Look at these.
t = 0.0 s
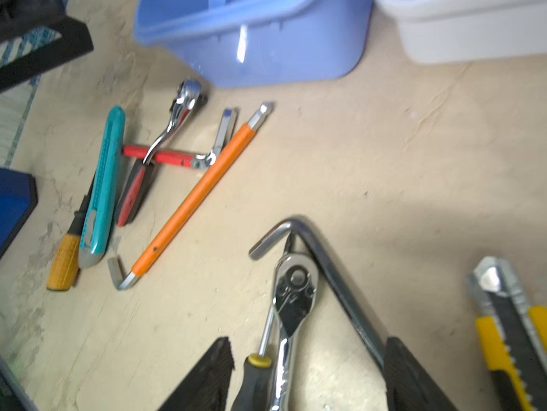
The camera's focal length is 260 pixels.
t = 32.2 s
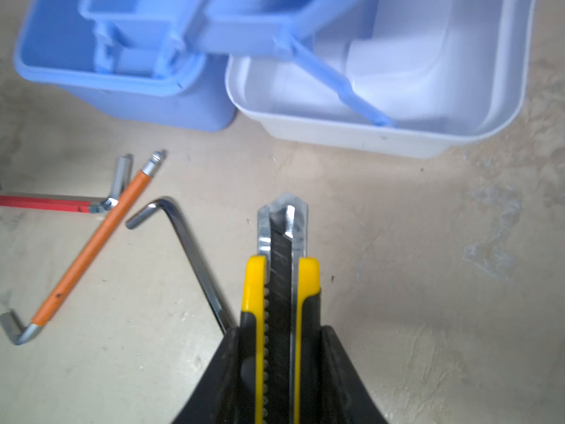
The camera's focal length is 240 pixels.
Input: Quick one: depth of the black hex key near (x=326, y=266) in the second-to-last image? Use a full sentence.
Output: The distance between the lens and the black hex key near (x=326, y=266) in the second-to-last image is 15.6 centimetres.
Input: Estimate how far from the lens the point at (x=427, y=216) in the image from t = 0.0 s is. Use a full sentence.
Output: From the look of it, the point at (x=427, y=216) in the image from t = 0.0 s is 13.4 centimetres from the camera.
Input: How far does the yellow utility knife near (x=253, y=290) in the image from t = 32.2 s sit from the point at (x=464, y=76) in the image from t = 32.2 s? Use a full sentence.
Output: distance from the point at (x=464, y=76) in the image from t = 32.2 s to the yellow utility knife near (x=253, y=290) in the image from t = 32.2 s is roughly 18.4 centimetres
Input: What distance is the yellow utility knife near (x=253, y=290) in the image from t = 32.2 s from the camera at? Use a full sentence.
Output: Seen from the camera, the yellow utility knife near (x=253, y=290) in the image from t = 32.2 s lies at a depth of 8.9 centimetres.
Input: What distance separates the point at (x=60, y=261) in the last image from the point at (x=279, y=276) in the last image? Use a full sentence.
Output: The direct distance between the point at (x=60, y=261) in the last image and the point at (x=279, y=276) in the last image works out to 24.8 centimetres.
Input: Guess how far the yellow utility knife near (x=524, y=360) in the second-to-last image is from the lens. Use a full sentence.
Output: The yellow utility knife near (x=524, y=360) in the second-to-last image has a depth from the camera of 9.3 centimetres.
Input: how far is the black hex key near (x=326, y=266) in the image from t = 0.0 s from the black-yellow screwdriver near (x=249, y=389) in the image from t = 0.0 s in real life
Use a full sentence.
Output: The black-yellow screwdriver near (x=249, y=389) in the image from t = 0.0 s and the black hex key near (x=326, y=266) in the image from t = 0.0 s are 8.3 centimetres apart.
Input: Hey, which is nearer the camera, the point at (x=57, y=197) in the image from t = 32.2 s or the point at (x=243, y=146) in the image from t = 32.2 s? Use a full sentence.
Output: From the camera's viewpoint, the closer of the point at (x=57, y=197) in the image from t = 32.2 s and the point at (x=243, y=146) in the image from t = 32.2 s is the point at (x=243, y=146) in the image from t = 32.2 s.
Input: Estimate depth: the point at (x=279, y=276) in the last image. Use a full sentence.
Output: The scene depth at the point at (x=279, y=276) in the last image is 9.6 centimetres.
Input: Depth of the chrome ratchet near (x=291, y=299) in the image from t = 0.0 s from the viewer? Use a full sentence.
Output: The estimated depth of the chrome ratchet near (x=291, y=299) in the image from t = 0.0 s from the camera is 15.2 centimetres.
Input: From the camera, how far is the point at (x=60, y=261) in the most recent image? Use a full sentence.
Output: The point at (x=60, y=261) in the most recent image lies at roughly 22.5 centimetres from the camera.
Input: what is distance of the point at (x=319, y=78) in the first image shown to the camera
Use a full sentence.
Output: The point at (x=319, y=78) in the first image shown has a depth from the camera of 18.3 centimetres.
